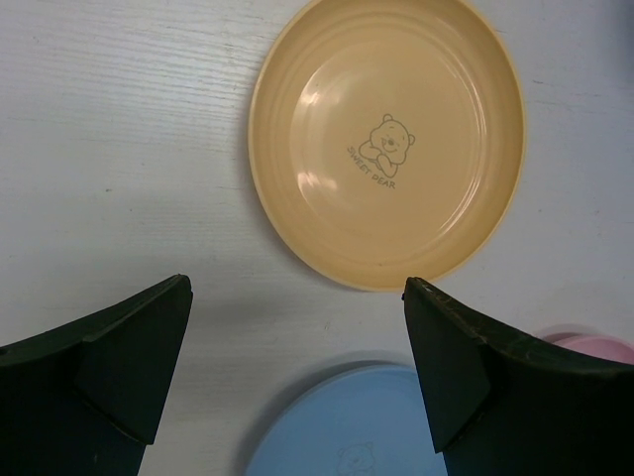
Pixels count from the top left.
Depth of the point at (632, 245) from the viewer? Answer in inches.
Depth: 14.2 in.

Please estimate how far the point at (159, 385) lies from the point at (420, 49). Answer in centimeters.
26.1 cm

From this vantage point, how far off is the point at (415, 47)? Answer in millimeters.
About 266 mm from the camera.

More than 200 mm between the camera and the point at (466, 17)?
Yes

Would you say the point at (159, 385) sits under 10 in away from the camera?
Yes

